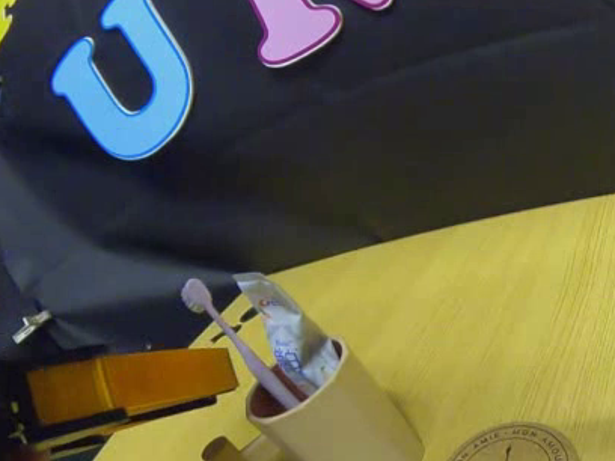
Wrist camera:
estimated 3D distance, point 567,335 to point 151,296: 35.6 inches
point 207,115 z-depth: 26.8 inches
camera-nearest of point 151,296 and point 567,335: point 567,335
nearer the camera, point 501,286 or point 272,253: point 501,286
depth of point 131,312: 41.3 inches
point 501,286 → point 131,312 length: 34.2 inches
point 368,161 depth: 24.8 inches
